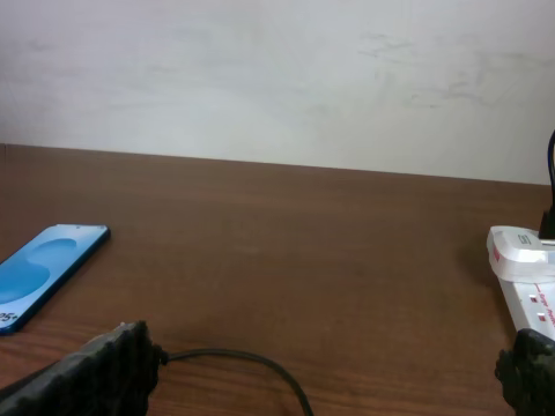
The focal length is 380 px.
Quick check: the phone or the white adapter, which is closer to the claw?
white adapter
